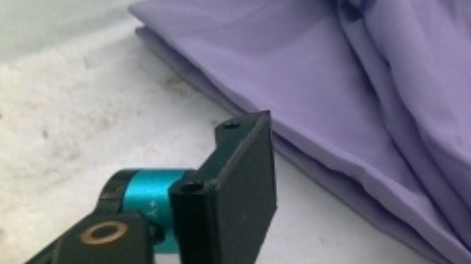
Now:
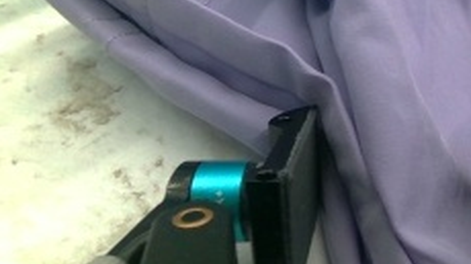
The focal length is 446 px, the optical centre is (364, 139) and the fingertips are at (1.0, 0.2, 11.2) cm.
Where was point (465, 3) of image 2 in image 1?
[454, 17]
